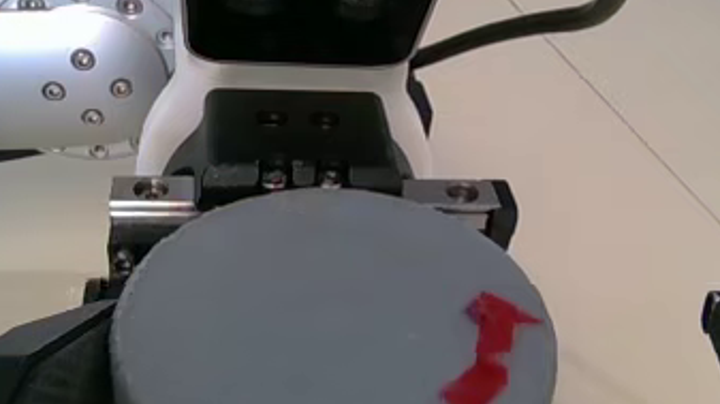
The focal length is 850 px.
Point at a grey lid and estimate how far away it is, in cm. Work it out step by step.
Position in the image: (295, 330)
Opposite edges: (114, 373), (554, 373)
Apparent span = 554 - 114 = 440 px
Real span ≈ 4.1 cm
Distance = focal length * real span / apparent span = 850 * 4.1 / 440 = 7.9 cm
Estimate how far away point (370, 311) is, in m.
0.09
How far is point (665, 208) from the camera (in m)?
0.44
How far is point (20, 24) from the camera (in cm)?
19.8
